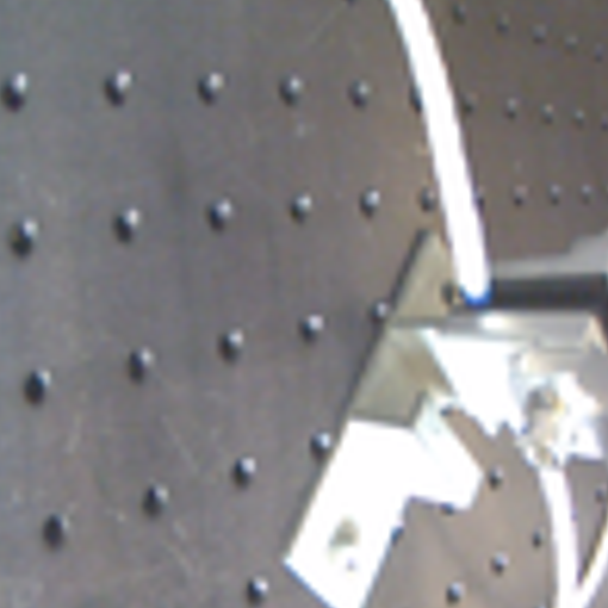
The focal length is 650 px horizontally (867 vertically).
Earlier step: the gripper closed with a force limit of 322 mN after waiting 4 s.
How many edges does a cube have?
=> Twelve edges
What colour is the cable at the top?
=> The cable at the top is white.
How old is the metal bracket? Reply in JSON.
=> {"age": null, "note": "can't tell from the photo"}
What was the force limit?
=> The force limit was 322 mN.
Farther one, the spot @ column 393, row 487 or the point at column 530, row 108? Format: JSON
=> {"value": "point at column 530, row 108"}
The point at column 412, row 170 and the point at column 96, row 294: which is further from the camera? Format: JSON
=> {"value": "point at column 412, row 170"}
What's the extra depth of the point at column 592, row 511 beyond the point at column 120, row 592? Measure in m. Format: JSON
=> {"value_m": 0.117}
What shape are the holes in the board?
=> The holes in the board are round.
